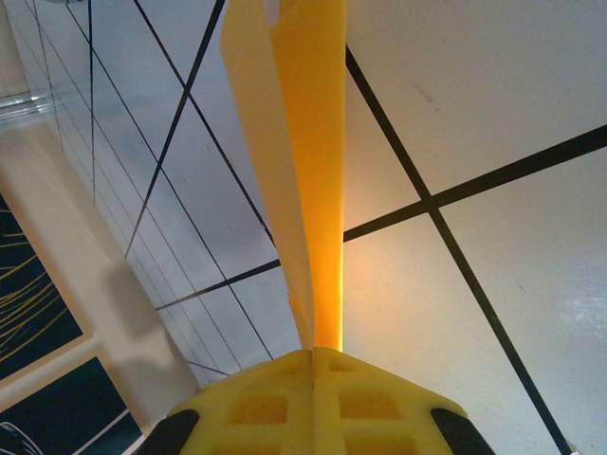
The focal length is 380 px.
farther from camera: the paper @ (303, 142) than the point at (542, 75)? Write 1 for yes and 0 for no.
1
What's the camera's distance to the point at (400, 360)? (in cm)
15.6
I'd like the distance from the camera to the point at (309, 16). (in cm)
10.7
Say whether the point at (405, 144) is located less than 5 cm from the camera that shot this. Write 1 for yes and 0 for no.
0
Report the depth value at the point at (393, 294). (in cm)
14.0
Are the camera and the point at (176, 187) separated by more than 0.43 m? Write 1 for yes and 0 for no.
0
